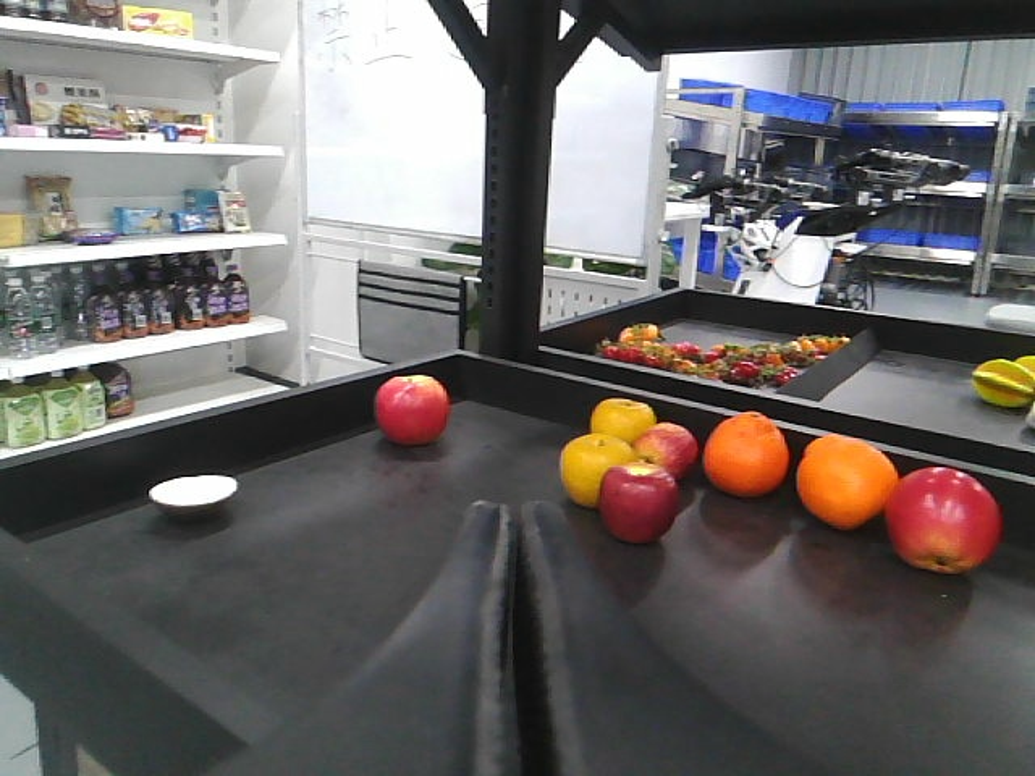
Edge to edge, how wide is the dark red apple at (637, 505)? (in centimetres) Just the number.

7.6

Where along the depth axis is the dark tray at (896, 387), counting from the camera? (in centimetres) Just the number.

137.0

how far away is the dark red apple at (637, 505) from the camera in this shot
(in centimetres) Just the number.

76.3

